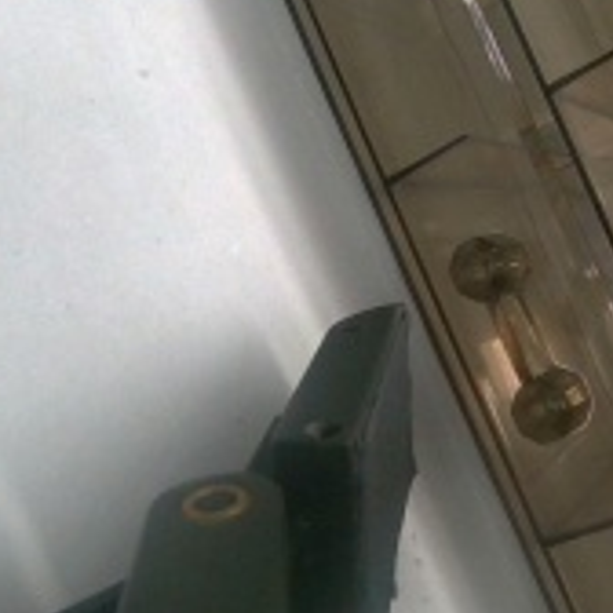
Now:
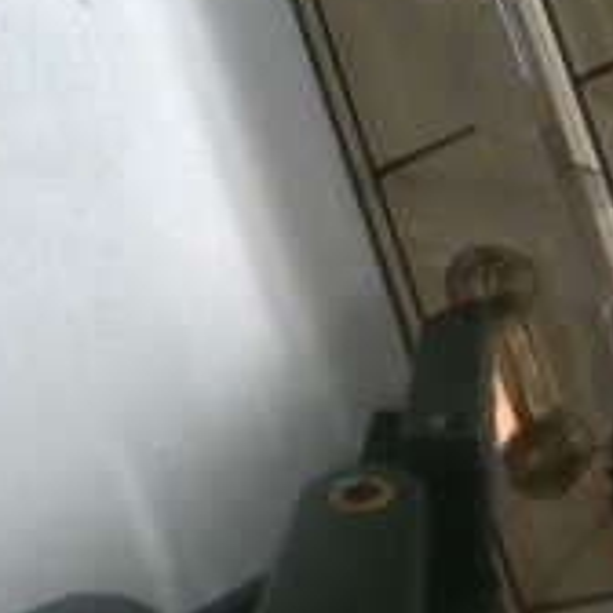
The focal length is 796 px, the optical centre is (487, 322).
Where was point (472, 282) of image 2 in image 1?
[474, 267]
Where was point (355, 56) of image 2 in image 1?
[359, 81]
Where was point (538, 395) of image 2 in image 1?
[537, 357]
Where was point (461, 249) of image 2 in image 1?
[462, 241]
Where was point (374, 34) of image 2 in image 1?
[373, 61]
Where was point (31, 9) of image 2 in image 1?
[103, 84]
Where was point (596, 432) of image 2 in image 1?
[589, 384]
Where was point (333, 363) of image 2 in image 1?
hidden
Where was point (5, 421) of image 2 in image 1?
[128, 404]
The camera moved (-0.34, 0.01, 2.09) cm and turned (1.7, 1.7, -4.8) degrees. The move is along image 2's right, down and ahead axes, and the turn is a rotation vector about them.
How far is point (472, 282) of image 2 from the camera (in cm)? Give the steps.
In image 1: (474, 267)
Lens distortion: small
Corrected for the turn = (474, 267) rotated by (-1.7, -1.7, 4.8) degrees = (454, 289)
Disparity in x = 454 − 472 = -18 px
Pixels from centre = 454 − 487 = -33 px
Depth = (focal length × move right − pixels from centre × move ahead) / disparity = (796 × (-0.34) − (-33) × 2.09) / (-18) = (-270.64 − (-68.97)) / (-18) = -201.67 / (-18) = 11.2 cm
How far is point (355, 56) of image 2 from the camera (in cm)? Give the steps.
In image 1: (359, 81)
Lens distortion: small
Corrected for the turn = (359, 81) rotated by (-1.7, -1.7, 4.8) degrees = (356, 95)
Disparity in y = 95 − 56 = 39 px
Pixels from centre = 95 − 322 = -227 px
Depth = (focal length × move down − pixels from centre × move ahead) / disparity = (796 × 0.01 − (-227) × 2.09) / 39 = (7.96 − (-474.43)) / 39 = 482.39 / 39 = 12.4 cm
